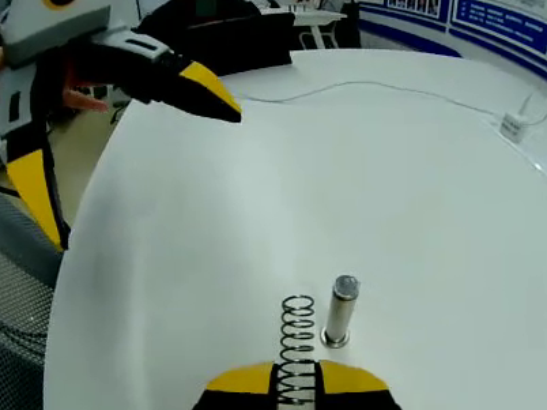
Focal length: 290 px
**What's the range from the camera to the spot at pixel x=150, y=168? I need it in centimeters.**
30.4

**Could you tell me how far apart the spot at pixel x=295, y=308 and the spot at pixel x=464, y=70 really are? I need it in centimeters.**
83.0

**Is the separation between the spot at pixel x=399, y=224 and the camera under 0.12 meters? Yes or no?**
no

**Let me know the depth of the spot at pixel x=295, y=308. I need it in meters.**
0.167

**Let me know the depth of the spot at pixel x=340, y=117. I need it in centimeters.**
35.7

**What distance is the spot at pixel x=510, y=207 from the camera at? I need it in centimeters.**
21.6

